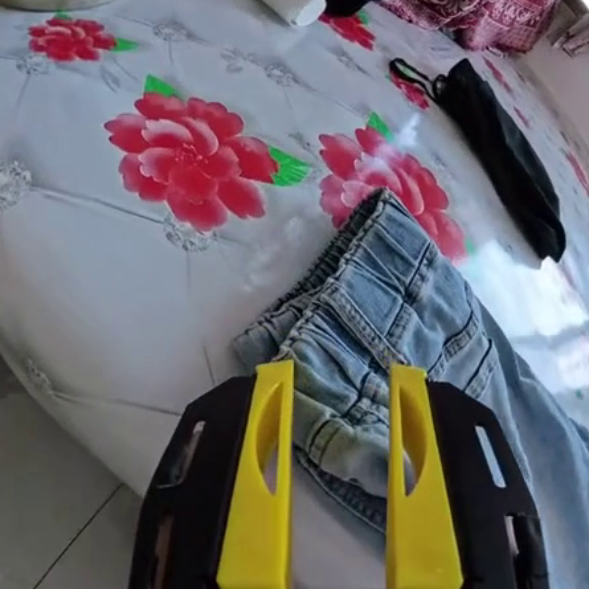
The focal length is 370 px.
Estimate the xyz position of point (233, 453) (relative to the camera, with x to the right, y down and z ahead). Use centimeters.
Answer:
(-1.5, 3.7, 8.3)

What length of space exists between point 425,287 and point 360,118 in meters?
0.218

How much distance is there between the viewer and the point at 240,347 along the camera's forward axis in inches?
7.36

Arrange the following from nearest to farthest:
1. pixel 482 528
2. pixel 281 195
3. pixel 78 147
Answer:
pixel 482 528 → pixel 78 147 → pixel 281 195

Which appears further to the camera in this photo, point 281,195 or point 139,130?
point 281,195

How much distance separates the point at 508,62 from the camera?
111.9 centimetres

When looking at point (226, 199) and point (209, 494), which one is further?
point (226, 199)

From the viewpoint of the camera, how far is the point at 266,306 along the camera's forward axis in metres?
0.216

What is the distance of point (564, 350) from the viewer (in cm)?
45.1

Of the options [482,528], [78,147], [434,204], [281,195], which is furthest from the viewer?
[434,204]

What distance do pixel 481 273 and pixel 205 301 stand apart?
30.5cm

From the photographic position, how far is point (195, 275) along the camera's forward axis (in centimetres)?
20.2

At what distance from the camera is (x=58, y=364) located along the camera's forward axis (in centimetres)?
16.0

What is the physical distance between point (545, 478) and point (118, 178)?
1.455 feet

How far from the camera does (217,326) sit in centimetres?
19.6

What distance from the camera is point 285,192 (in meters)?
0.266

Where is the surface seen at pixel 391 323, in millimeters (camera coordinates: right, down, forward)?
(55, 16, 208)

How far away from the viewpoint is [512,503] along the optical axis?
0.063 metres

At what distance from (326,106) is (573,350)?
502mm

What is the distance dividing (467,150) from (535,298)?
236 mm

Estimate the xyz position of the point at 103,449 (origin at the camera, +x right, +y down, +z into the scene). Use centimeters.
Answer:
(-9.8, 7.2, 16.3)

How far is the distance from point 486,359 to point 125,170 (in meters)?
0.278

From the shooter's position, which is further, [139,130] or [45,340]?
[139,130]
